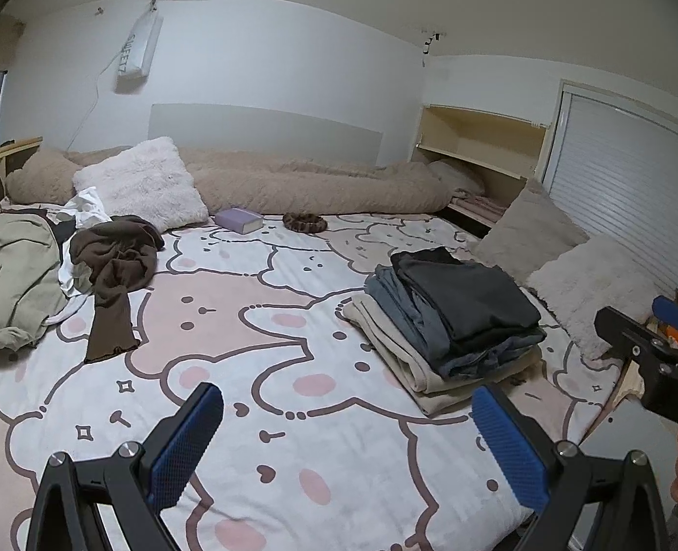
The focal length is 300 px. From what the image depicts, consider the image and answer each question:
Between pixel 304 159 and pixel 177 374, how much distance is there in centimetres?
109.9

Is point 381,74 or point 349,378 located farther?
point 381,74

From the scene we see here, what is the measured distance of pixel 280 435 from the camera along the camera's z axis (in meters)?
0.314

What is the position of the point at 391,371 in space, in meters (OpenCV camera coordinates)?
(0.085, 0.153, 0.458)

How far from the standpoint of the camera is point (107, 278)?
18.12 inches

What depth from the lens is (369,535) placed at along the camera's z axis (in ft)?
0.686

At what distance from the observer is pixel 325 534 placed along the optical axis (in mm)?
206

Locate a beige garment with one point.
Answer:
(5, 273)

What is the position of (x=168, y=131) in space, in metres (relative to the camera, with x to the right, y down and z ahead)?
(-0.714, -0.620, 1.004)

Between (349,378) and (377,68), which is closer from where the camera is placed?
(349,378)

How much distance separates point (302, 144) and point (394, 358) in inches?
46.62

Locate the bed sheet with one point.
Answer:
(261, 336)

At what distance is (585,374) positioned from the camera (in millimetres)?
473

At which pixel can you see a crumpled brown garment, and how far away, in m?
[114, 268], 0.483 m

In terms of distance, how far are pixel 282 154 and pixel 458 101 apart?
92.8 centimetres

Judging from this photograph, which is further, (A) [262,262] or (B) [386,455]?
(A) [262,262]

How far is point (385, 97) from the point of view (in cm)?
138.6

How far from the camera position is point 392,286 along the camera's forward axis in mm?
505

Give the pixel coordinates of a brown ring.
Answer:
(304, 223)

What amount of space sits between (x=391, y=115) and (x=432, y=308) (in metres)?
1.394

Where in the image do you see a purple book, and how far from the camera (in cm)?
(239, 220), 89.4 cm

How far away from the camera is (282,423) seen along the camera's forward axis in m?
0.330
